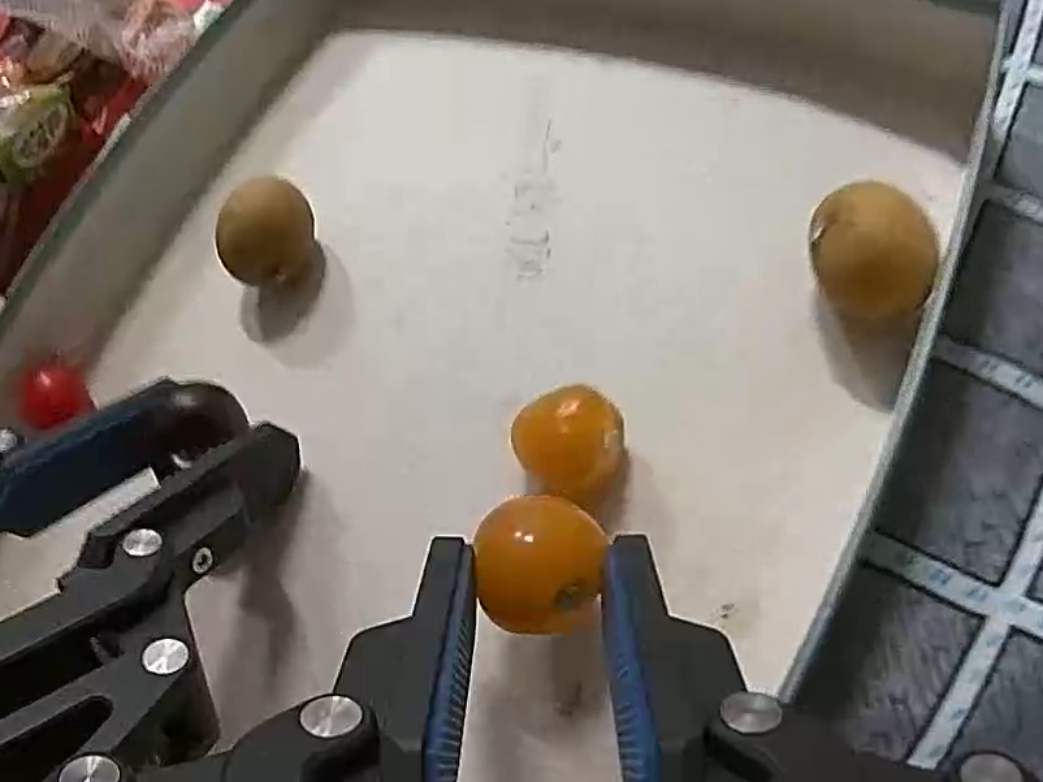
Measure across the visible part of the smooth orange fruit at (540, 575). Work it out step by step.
Actual size ≈ 2.3 cm
Endpoints: (540, 495), (540, 634)
Apparent size = 634 − 495 = 139 px
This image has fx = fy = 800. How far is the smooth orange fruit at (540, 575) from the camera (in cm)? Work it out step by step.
Depth = focal length × actual size / apparent size = 800 × 2.3 / 139 = 13.2 cm
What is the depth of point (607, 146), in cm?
18.7
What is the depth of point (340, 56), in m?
0.23
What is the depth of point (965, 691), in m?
0.12
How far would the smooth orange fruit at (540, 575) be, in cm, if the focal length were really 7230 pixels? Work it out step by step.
Depth = focal length × actual size / apparent size = 7230 × 2.3 / 139 = 119.6 cm
